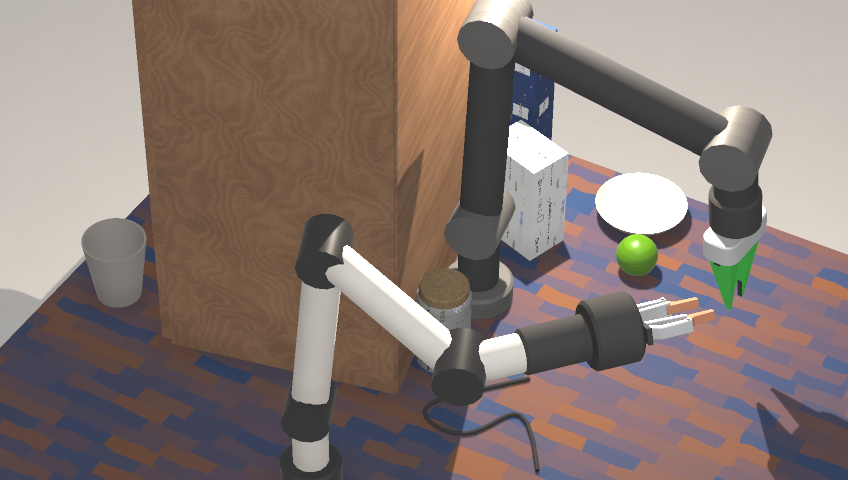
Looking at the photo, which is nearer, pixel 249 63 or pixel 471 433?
pixel 249 63

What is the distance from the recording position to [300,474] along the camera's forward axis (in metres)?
3.07

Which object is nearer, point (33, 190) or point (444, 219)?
point (444, 219)

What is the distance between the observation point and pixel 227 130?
3.00 m

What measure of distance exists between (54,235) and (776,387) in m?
1.65

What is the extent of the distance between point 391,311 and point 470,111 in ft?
1.38

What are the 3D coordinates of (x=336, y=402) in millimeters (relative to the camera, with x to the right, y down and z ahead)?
(-113, 210, 3210)

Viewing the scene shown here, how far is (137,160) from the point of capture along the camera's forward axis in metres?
4.59

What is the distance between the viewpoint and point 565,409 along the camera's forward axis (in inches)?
126.12

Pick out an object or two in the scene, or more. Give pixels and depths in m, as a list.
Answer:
- ball (637, 255): 3.349 m
- bowl (641, 203): 3.492 m

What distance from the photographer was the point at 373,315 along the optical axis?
110.31 inches

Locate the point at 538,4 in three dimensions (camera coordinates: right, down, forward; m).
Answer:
(0.228, -0.468, 4.948)

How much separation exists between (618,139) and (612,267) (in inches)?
49.89

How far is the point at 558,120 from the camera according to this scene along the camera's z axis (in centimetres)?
468.3

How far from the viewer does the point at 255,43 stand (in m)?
2.90

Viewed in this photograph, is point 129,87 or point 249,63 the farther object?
point 129,87

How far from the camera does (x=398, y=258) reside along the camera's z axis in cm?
306.7

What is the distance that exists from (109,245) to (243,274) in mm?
271
